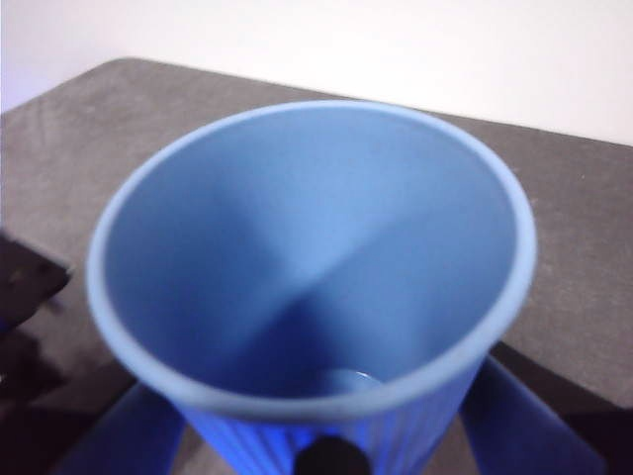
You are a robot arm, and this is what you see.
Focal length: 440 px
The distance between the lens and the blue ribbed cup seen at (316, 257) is 0.133 meters.
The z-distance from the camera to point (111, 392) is 0.084 meters.
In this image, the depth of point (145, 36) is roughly 0.870 meters.
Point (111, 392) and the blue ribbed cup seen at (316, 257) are 0.066 meters apart.
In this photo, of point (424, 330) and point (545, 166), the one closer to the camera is point (424, 330).
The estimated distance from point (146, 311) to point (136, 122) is 0.737 meters.
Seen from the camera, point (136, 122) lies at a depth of 0.740 meters.
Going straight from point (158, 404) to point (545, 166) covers 0.646 meters.
